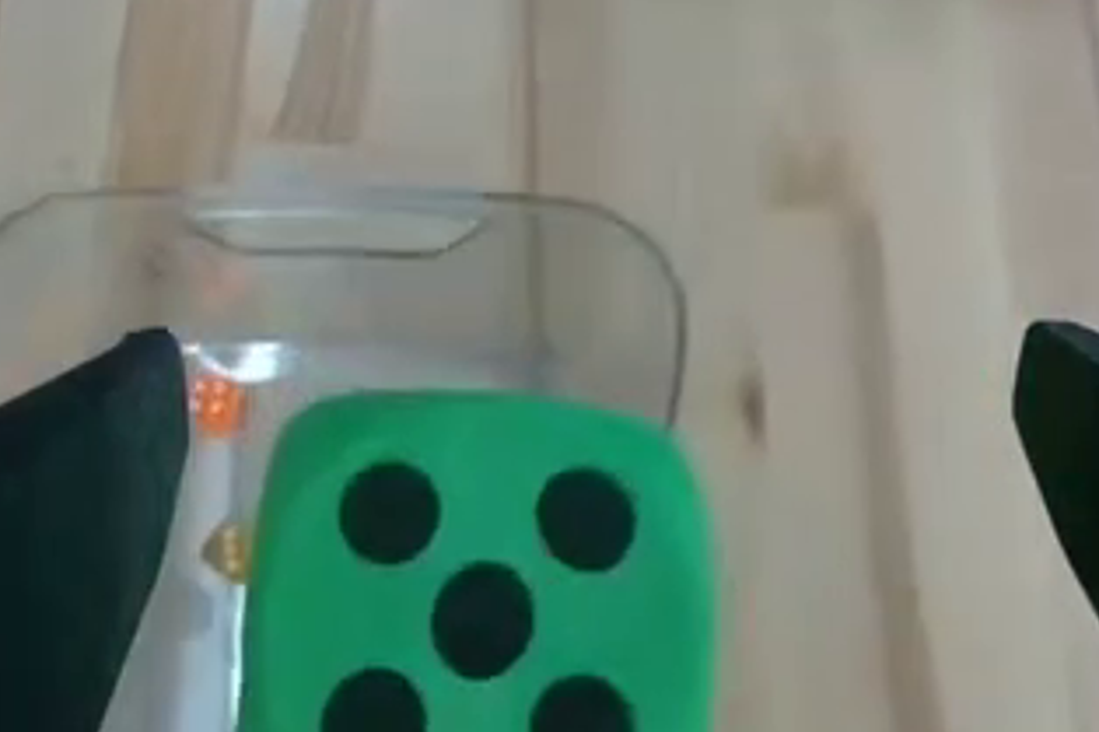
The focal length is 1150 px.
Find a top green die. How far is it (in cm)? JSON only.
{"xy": [470, 614], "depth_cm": 18.5}
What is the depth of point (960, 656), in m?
0.344
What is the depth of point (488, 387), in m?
0.363
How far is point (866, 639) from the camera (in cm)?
34.4
